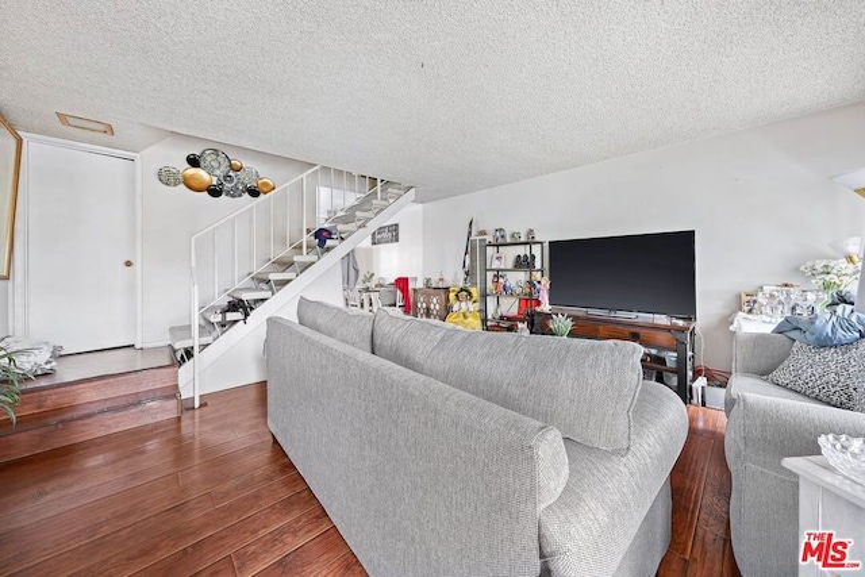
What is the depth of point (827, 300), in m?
2.121
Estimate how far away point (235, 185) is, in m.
3.873
